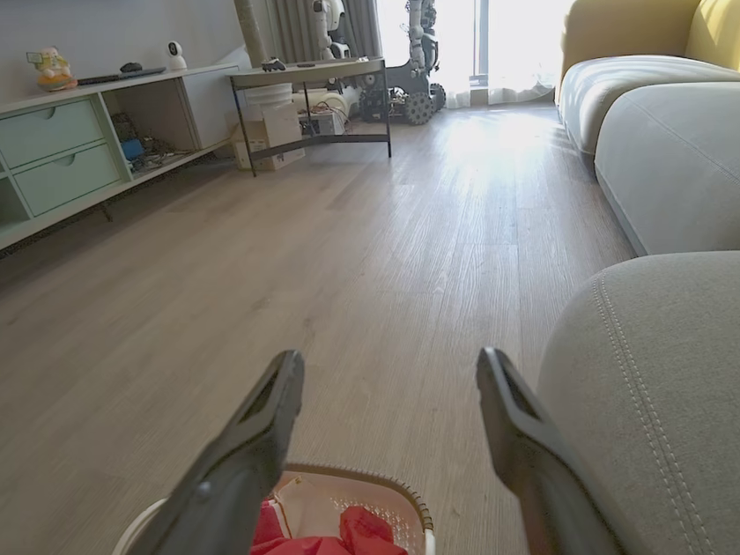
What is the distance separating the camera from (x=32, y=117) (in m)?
1.44

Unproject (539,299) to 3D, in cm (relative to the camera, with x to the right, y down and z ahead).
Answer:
(40.6, 5.3, 103.5)

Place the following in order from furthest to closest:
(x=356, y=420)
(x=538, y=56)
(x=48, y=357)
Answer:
(x=538, y=56)
(x=48, y=357)
(x=356, y=420)

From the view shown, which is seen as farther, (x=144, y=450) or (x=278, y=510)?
(x=144, y=450)

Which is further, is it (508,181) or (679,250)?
(508,181)

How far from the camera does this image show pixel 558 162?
2.00 m

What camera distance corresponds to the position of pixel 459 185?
1.87 metres

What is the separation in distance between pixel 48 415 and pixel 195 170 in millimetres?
2066

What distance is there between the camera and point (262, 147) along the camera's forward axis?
7.842 ft

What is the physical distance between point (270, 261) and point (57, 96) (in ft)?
2.98

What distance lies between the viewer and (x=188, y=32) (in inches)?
103.44

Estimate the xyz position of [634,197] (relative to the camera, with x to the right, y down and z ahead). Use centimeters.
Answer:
(65.0, -19.6, 105.8)

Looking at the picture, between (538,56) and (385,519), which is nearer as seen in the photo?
(385,519)

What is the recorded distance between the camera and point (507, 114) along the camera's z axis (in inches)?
126.54

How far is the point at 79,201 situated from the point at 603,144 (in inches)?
72.86

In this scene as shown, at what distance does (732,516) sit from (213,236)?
1667 millimetres

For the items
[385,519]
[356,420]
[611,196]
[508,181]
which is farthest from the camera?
[508,181]

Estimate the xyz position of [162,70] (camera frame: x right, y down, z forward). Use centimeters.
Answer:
(-100.7, -100.4, 218.4)

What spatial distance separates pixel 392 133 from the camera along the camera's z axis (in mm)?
3006

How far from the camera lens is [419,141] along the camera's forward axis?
2720 millimetres

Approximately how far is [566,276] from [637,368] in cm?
84.1

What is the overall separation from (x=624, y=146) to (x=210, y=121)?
1897 millimetres

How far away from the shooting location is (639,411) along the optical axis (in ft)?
1.00
